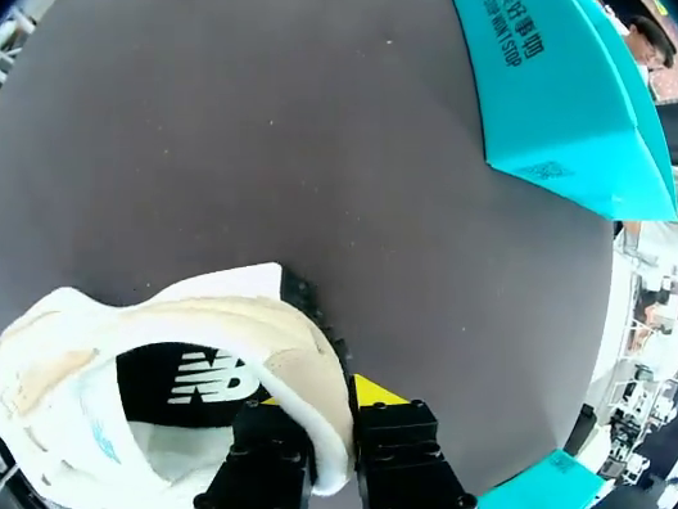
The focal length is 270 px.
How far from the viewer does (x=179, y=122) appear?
14.8 cm

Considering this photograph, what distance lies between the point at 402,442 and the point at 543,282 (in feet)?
0.819

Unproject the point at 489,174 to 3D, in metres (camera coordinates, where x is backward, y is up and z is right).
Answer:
(-0.200, 0.071, 0.129)

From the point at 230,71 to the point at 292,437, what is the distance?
22.0 cm

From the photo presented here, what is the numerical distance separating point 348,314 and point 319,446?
0.109 metres

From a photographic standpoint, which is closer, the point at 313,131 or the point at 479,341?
the point at 313,131

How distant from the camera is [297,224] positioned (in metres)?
0.169

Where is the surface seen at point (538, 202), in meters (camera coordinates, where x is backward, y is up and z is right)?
(-0.215, 0.057, 0.201)

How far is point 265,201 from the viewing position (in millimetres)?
164

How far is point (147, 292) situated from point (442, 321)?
0.217 meters

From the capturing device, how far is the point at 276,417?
77mm

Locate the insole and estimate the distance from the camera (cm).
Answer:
(197, 375), 11.7 cm

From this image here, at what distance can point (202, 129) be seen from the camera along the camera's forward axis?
15.3 cm

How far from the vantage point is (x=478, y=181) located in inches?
7.76

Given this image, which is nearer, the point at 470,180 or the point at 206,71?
the point at 206,71

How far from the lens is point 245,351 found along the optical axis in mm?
75

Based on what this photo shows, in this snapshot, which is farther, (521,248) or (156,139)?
(521,248)

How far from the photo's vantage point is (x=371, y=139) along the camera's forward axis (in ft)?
0.581
